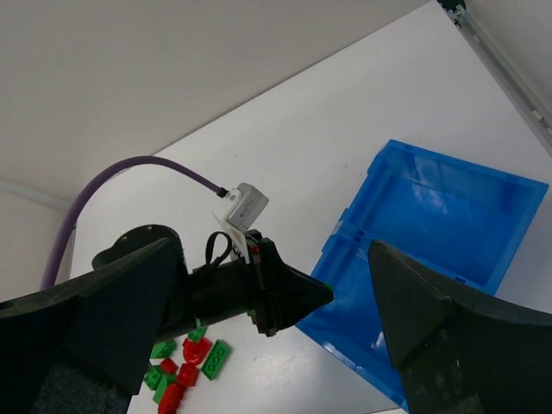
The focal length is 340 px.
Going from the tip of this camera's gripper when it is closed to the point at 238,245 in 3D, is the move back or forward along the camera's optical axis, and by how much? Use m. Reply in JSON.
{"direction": "forward", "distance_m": 0.191}

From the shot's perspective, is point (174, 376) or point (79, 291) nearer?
point (79, 291)

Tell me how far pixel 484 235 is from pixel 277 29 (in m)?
0.559

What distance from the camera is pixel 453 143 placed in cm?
57.0

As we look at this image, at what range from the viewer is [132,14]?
2.038ft

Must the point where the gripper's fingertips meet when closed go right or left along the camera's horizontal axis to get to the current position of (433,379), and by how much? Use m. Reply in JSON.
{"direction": "right", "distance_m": 0.044}

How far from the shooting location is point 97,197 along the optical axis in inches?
39.48

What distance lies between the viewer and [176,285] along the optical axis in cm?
28.2

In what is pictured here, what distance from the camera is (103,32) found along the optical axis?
2.096ft

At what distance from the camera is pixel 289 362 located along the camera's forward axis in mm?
559

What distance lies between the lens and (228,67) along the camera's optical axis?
2.504 feet

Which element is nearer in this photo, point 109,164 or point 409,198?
point 409,198

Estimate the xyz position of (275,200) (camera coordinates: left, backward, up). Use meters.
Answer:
(0.017, -0.694, 0.008)

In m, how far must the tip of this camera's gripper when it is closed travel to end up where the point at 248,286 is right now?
0.201

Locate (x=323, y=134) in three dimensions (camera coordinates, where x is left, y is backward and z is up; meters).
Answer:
(-0.082, -0.703, 0.146)

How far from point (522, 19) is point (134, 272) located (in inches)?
26.83

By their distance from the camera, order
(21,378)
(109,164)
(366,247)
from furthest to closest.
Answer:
(109,164) → (366,247) → (21,378)

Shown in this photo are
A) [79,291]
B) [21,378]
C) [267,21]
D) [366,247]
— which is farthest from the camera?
[267,21]

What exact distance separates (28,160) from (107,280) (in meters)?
1.014

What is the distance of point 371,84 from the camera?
0.695m

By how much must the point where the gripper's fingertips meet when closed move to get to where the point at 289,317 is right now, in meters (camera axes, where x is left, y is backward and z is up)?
(-0.012, -0.217, -0.103)

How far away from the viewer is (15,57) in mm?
646

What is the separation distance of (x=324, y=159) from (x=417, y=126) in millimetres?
182

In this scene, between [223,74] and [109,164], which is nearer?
[223,74]

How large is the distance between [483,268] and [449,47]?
16.82 inches

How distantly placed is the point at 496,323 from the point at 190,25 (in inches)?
29.26

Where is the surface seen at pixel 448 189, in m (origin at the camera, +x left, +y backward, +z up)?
(-0.254, -0.518, 0.024)
